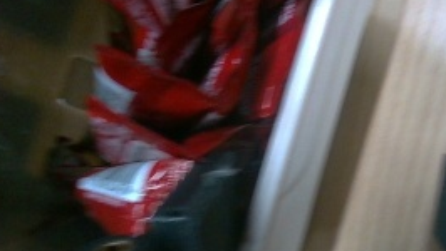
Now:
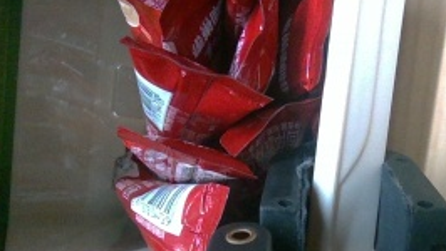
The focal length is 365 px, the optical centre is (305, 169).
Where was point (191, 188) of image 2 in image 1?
moved
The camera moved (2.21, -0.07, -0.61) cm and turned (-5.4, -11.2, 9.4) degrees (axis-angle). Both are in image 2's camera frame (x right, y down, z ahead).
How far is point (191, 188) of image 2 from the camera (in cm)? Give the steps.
Same point in image 1: it moved, so can't triangulate
Depth by eye ~ 9.4 cm
